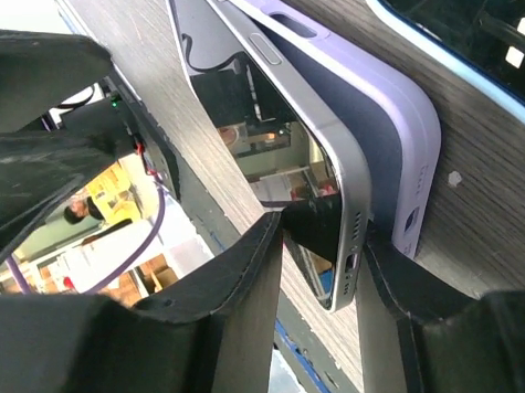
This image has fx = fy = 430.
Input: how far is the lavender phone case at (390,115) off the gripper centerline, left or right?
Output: Right by 1.8cm.
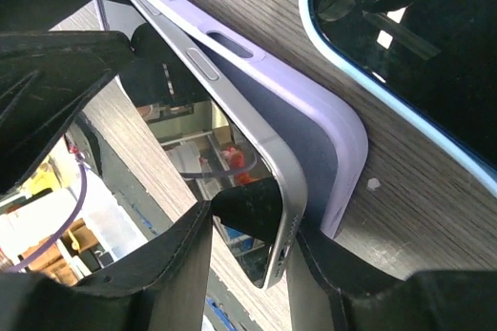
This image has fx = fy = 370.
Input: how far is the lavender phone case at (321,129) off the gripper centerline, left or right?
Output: Right by 2.1cm.
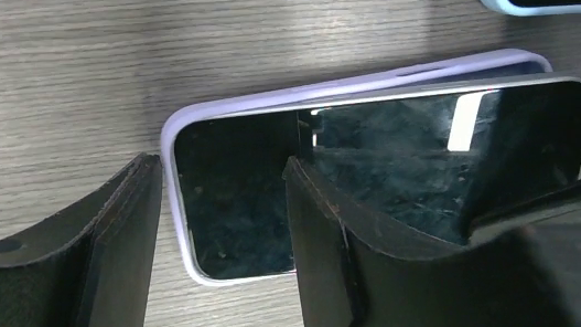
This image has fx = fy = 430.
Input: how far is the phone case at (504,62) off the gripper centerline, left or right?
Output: Right by 10.3cm.
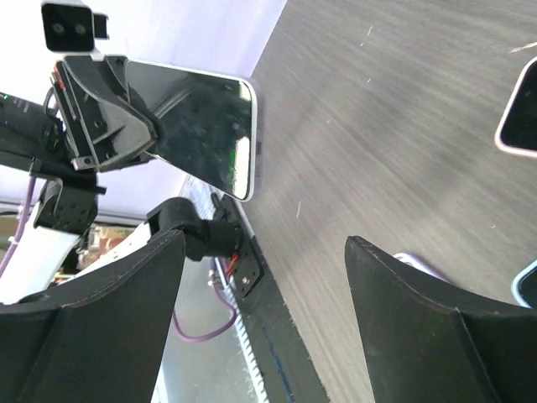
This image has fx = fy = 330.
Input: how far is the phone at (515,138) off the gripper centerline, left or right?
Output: Right by 18.7cm.
